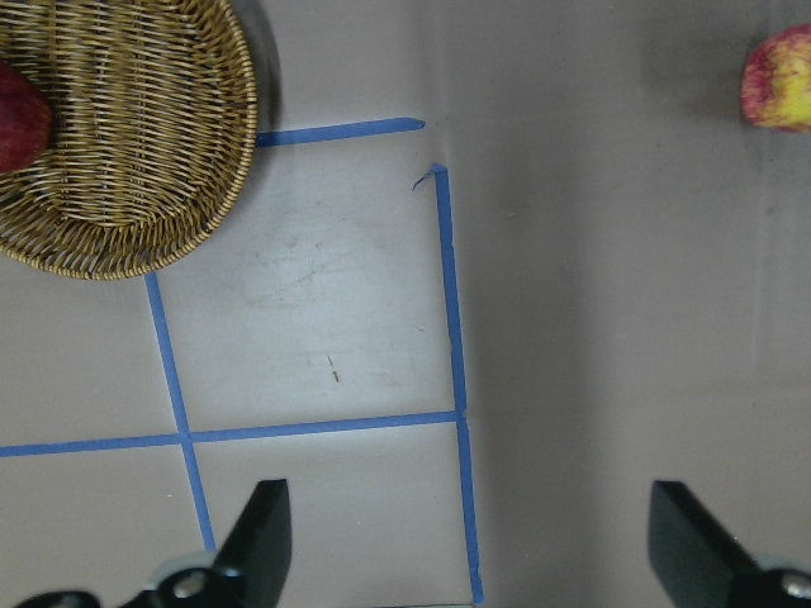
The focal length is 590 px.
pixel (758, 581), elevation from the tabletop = 37.3 centimeters
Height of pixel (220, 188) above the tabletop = 2.4 centimeters
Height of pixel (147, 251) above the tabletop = 2.7 centimeters
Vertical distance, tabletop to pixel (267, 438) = 0.0 centimeters
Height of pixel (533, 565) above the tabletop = 0.0 centimeters
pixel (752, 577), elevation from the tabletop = 37.3 centimeters
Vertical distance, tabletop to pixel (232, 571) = 37.1 centimeters
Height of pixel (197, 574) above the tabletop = 37.2 centimeters
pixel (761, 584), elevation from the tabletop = 37.4 centimeters
